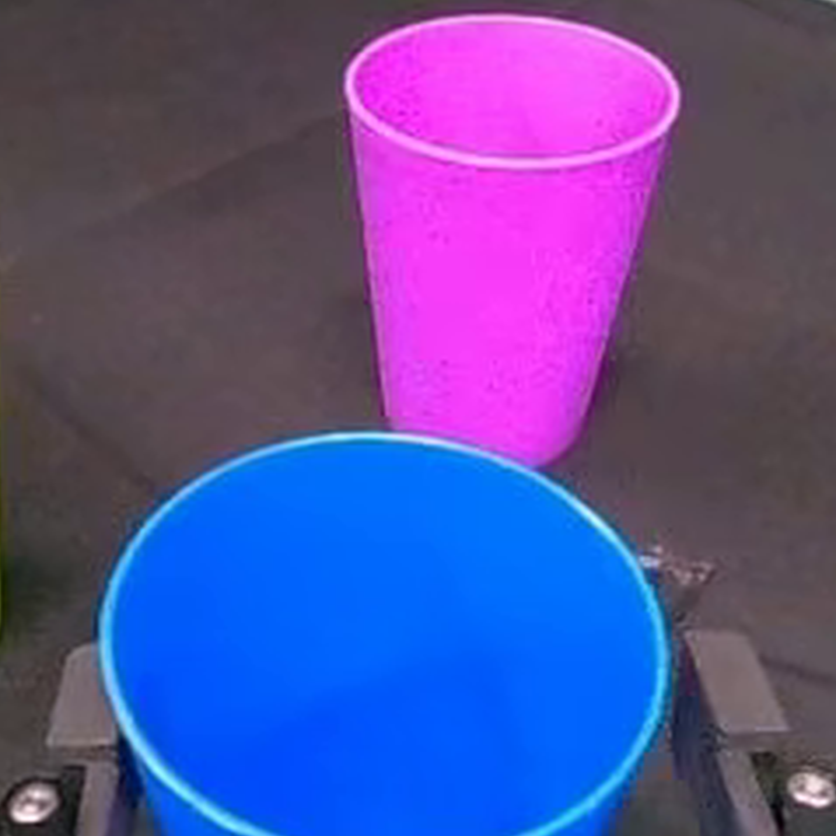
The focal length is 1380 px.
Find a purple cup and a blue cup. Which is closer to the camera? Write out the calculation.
Purple cup: pixel (512, 131), depth ≈ 30.3 cm
Blue cup: pixel (390, 662), depth ≈ 19.6 cm
Depths: 19.6 < 30.3
Closer to the camera: blue cup
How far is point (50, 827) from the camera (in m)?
0.153
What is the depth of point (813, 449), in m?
0.301
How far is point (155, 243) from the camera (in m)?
0.370
